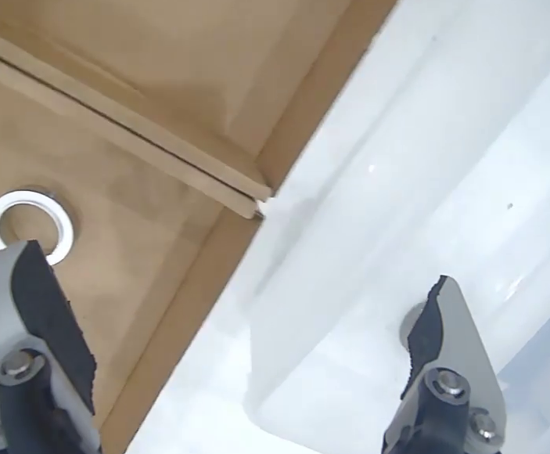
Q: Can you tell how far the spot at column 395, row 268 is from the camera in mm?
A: 281 mm
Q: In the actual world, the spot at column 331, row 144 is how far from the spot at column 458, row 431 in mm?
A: 194 mm
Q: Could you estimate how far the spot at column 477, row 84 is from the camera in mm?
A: 248 mm
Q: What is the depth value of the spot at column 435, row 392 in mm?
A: 81 mm
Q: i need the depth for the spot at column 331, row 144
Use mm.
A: 243 mm
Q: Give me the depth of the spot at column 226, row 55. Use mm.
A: 215 mm
